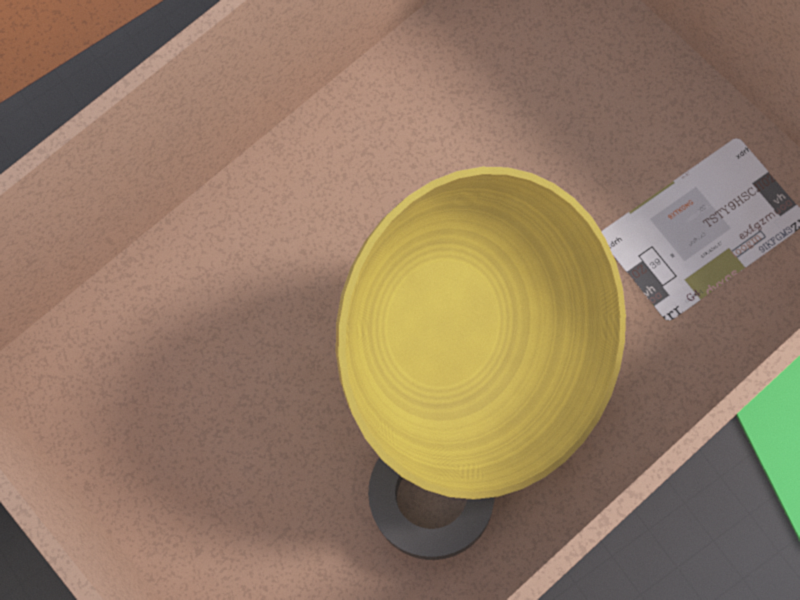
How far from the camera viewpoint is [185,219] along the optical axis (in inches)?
24.36

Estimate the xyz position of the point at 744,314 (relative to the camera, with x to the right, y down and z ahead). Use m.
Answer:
(0.161, 0.007, 0.593)

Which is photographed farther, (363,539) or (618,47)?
(618,47)

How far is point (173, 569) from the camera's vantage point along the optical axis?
572 mm

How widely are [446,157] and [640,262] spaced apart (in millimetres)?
107

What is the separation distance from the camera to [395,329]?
553 mm

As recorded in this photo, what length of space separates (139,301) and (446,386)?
6.14 inches

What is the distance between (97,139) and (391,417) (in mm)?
169

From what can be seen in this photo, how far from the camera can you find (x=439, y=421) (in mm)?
562

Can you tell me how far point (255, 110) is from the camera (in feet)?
1.974

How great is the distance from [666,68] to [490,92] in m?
0.088

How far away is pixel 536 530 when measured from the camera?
1.869 ft

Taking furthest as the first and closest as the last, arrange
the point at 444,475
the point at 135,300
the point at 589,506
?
1. the point at 135,300
2. the point at 589,506
3. the point at 444,475

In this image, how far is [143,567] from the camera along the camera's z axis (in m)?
0.573

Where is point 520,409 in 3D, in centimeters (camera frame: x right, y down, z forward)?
(5.4, 4.9, 57.2)

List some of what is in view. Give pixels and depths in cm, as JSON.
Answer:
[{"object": "card", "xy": [702, 229], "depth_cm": 60.5}]

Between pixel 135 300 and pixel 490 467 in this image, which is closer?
pixel 490 467

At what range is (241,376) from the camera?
596mm
